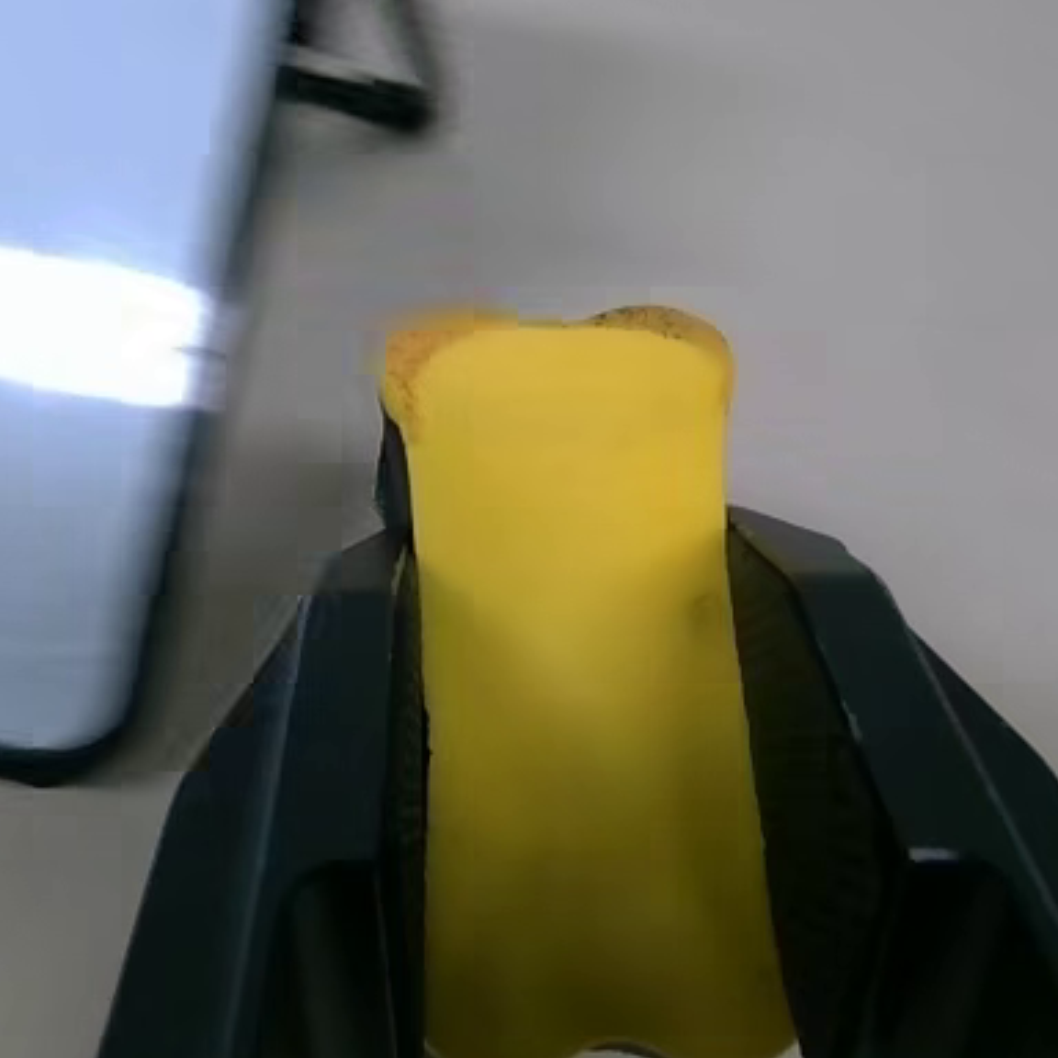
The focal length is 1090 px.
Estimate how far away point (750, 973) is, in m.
0.08
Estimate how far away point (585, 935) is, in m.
0.08
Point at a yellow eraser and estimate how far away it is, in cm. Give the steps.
Location: (571, 684)
Opposite edges: (566, 323), (609, 1046)
Size in the image = √((609 − 566)² + (1046 − 323)²) = 724 px
True size ≈ 5.8 cm
Distance from the camera = focal length × true size ÷ size in the image = 1090 × 5.8 ÷ 724 = 8.7 cm
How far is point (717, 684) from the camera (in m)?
0.09
